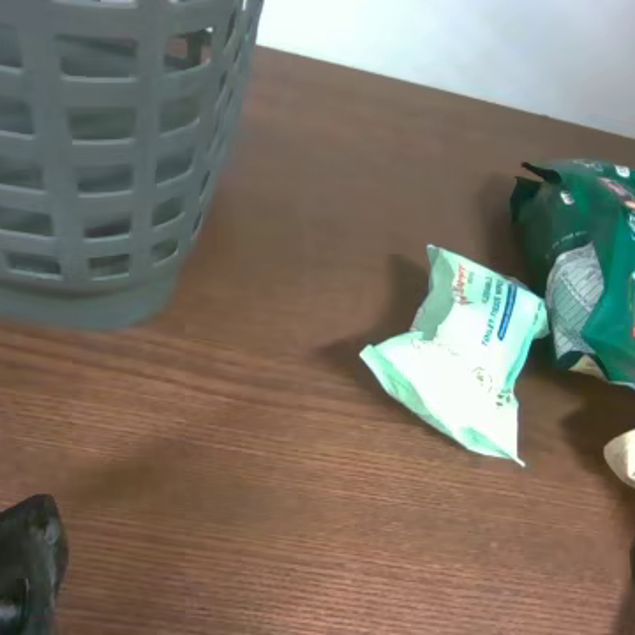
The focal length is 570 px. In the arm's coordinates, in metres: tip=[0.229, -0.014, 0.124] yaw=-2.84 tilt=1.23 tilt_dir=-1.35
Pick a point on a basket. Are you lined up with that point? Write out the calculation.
Basket: pixel (14, 124)
Going straight down, the gripper lands: below the image
Gap right in the image: about -0.111 m
Gap up in the image: about 0.136 m
Image right, in the arm's axes = (cos(yaw), sin(yaw)) = (cos(-2.84), sin(-2.84)) = (-0.955, -0.297)
Image up, in the arm's axes = (-sin(yaw), cos(yaw)) = (0.297, -0.955)
Move = gap right * image right + gap up * image up = -0.111 * (-0.955, -0.297) + 0.136 * (0.297, -0.955) = (0.146, -0.097) m
New position = tip + move = (0.229, -0.014) + (0.146, -0.097) = (0.375, -0.111) m
Length of the move = sqrt(0.146^2 + (-0.097)^2) = 0.175 m
Lined up (within 0.02 m)? 0.175 >= 0.02, so no
